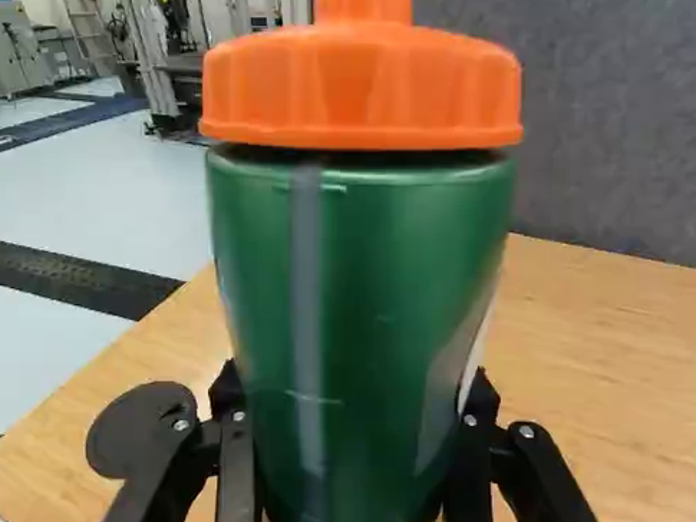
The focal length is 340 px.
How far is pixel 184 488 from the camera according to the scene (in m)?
0.108

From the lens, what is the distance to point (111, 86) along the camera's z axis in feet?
16.443

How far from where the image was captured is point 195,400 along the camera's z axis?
32.8 centimetres

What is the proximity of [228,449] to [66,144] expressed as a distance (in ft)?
12.959

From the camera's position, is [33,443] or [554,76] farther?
[554,76]

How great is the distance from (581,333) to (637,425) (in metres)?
0.118

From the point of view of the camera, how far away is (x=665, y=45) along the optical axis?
0.427 m

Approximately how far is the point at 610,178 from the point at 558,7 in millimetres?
254

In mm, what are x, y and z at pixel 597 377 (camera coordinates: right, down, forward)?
(268, 126, 357)

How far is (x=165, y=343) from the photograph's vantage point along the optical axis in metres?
0.391

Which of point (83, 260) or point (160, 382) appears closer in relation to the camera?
point (160, 382)

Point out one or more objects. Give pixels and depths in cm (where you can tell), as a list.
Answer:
- bottle (362,290)
- counter (627,387): 34.7 cm

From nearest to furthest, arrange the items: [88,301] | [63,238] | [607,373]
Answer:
[607,373] < [88,301] < [63,238]

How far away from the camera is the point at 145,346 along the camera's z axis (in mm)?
386

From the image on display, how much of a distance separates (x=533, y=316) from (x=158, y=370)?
44.8 centimetres

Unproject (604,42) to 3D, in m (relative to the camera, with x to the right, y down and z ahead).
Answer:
(0.339, -0.289, 0.449)

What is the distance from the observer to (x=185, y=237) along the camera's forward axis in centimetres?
184.6

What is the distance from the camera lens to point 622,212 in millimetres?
543
